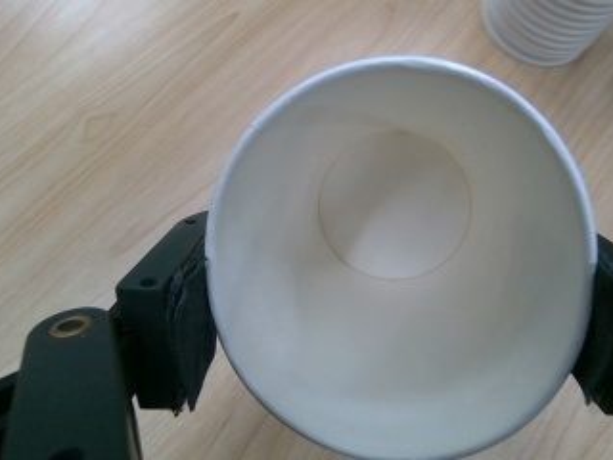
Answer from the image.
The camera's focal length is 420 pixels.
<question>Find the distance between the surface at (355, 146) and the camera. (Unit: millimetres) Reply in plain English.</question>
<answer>The distance between the camera and the surface at (355, 146) comes out to 119 mm.</answer>
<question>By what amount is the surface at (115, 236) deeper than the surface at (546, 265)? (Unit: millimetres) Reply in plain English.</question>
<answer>The difference in camera distance, the surface at (115, 236) minus the surface at (546, 265), is 122 mm.</answer>
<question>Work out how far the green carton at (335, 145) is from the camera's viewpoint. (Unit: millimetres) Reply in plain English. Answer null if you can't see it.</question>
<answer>null</answer>
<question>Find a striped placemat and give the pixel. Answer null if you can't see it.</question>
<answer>null</answer>
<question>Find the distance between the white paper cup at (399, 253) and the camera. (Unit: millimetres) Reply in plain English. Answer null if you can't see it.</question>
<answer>The white paper cup at (399, 253) lies at roughly 132 mm from the camera.</answer>
